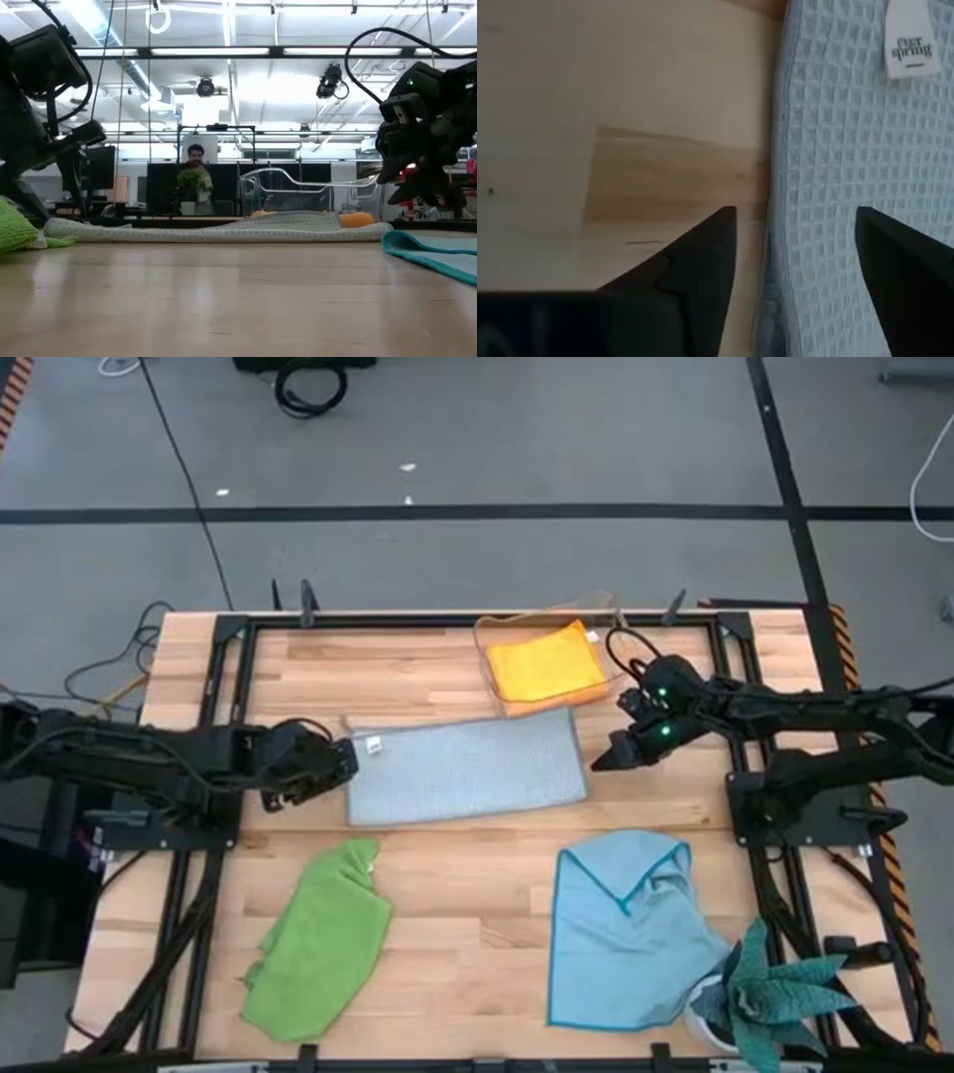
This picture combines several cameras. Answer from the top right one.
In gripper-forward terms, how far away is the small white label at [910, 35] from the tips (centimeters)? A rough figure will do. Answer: 6 centimeters
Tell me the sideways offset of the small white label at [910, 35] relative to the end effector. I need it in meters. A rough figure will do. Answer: right 0.05 meters
